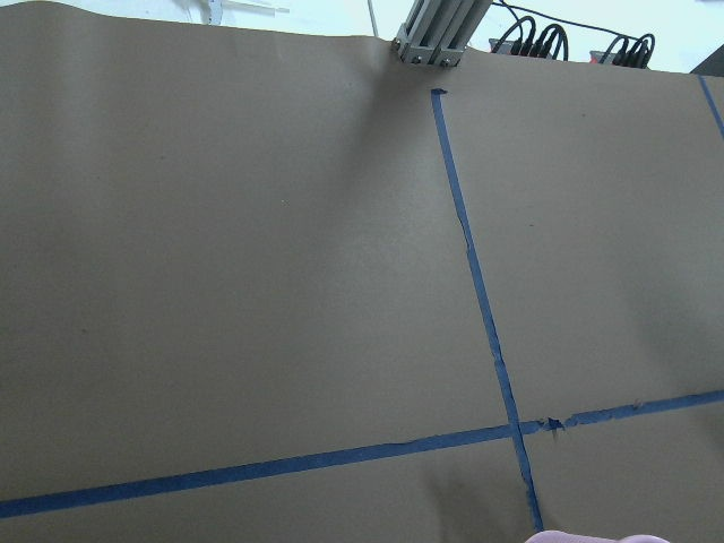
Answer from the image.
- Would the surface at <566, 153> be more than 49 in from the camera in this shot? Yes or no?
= No.
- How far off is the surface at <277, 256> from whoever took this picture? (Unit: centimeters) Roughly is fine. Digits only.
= 43
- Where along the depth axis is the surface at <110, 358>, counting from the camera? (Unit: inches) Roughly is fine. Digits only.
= 15
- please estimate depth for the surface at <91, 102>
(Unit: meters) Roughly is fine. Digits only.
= 0.43
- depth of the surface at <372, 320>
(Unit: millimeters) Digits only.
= 434
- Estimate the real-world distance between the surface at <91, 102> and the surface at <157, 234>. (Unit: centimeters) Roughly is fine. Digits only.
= 13
